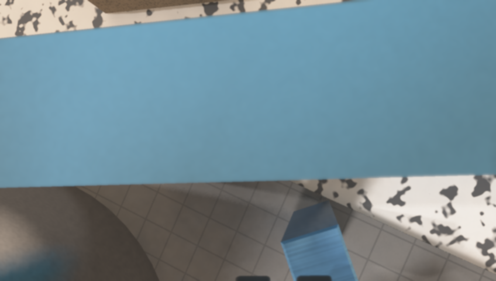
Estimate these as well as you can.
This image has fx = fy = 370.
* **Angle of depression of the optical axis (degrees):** 79 degrees
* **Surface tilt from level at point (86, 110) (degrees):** 0 degrees
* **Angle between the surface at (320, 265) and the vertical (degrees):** 90 degrees
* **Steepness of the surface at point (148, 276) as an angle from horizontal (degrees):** 85 degrees
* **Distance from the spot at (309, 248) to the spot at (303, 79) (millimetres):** 70mm
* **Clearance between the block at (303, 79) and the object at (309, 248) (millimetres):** 16mm
